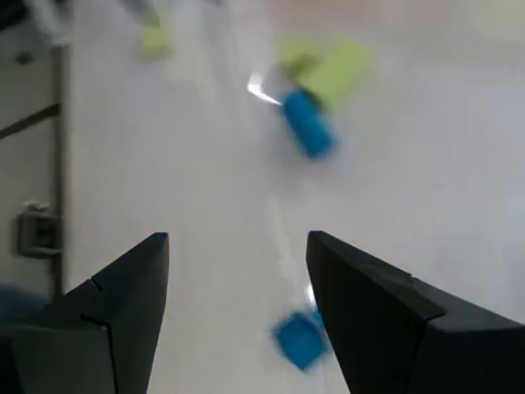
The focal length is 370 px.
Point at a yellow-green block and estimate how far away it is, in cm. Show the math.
Position in the image: (332, 79)
Edge pixels: (314, 95), (363, 46)
Size in the image = √((363 − 314)² + (95 − 46)²) = 69 px
Physical size ≈ 6.3 cm
Depth = focal length × physical size ÷ size in the image = 370 × 6.3 ÷ 69 = 33.8 cm
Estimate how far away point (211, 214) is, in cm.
36.8
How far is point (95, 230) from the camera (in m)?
0.423
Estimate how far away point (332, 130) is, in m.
0.343
